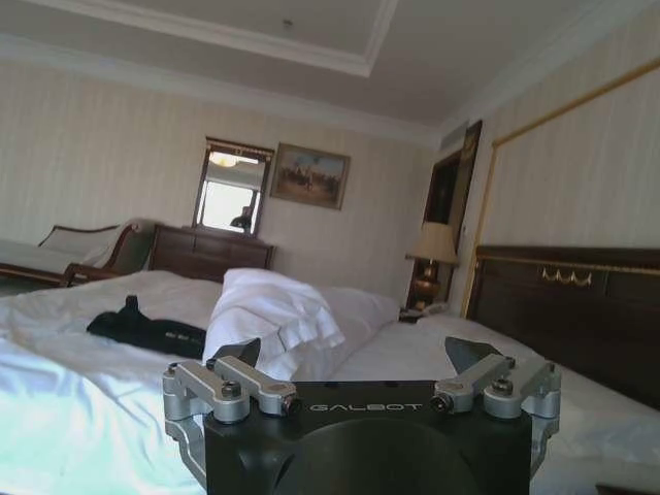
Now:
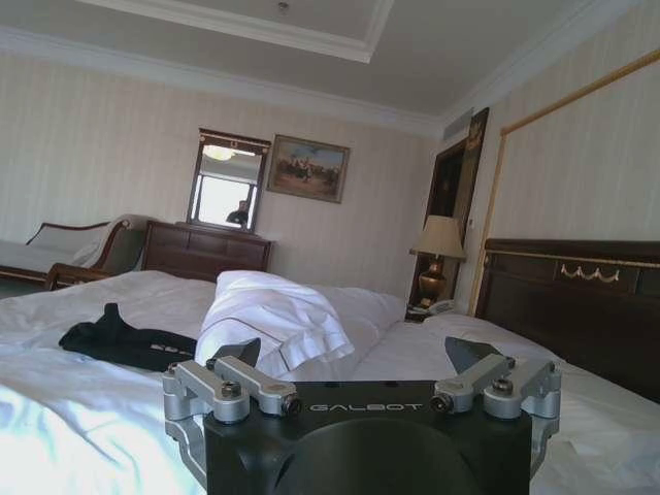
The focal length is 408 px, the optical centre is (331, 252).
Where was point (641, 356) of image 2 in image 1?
[609, 352]
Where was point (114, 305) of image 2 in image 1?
[134, 297]
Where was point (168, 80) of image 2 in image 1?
[177, 90]
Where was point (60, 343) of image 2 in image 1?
[88, 329]
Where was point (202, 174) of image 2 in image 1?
[208, 180]
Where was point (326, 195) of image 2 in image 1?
[327, 202]
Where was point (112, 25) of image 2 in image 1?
[125, 38]
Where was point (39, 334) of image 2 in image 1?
[68, 322]
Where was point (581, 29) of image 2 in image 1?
[564, 50]
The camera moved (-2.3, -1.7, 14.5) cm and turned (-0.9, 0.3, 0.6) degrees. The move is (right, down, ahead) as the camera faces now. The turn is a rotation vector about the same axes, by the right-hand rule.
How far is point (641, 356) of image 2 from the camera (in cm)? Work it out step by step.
Match in image 1: (609, 352)
Lens distortion: small
With the camera's turn undone = (609, 352) rotated by (0.9, -0.3, -0.6) degrees = (606, 342)
Parallax in x = 606 - 641 = -35 px
Pixels from centre = 606 - 331 = 275 px
Depth = (focal length · move right - pixels from centre · move ahead) / parallax = (408 · (-2.3) - 275 · 14.5) / (-35) = (-938.4 - 3987.5) / (-35) = -4925.9 / (-35) = 140.7 cm
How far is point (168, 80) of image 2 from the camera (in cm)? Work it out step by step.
Match in image 1: (177, 90)
Lens distortion: small
With the camera's turn undone = (177, 90) rotated by (0.9, -0.3, -0.6) degrees = (172, 84)
Parallax in x = 172 - 168 = 4 px, too small to triangulate
Depth ≈ 410.7 cm
